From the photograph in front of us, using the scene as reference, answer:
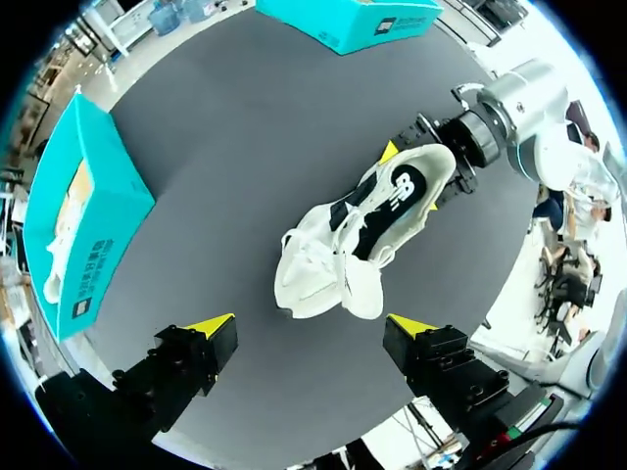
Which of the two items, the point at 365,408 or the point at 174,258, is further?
the point at 365,408

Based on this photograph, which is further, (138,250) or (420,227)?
(138,250)

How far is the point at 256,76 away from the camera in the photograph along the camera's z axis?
267mm

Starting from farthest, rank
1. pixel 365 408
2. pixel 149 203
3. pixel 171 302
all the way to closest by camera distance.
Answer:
pixel 365 408 → pixel 171 302 → pixel 149 203

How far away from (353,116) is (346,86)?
0.217 feet

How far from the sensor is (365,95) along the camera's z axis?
0.955ft

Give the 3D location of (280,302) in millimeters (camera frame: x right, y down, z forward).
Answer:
(-39, 77, 246)

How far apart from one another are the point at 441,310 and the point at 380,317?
13.9 centimetres

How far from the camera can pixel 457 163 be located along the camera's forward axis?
210 mm

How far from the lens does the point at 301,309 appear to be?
0.240m

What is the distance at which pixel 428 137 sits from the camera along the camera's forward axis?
1.006 feet

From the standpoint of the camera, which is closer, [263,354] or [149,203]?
[149,203]

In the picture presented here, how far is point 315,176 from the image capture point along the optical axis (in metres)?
0.288

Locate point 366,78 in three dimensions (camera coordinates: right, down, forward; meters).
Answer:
(0.102, -0.300, 0.290)

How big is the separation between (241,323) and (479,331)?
55.6cm

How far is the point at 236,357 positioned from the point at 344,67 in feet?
1.808

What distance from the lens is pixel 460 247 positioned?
0.327 metres

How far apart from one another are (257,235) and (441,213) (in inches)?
12.29

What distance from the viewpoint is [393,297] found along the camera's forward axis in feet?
1.024

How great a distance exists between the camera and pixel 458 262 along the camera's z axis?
0.328m

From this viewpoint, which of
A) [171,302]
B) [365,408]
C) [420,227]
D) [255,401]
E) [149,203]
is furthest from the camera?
[365,408]

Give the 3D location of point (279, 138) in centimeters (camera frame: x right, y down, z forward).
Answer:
(-4.8, -15.0, 27.9)

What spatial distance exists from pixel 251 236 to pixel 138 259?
8.39 inches
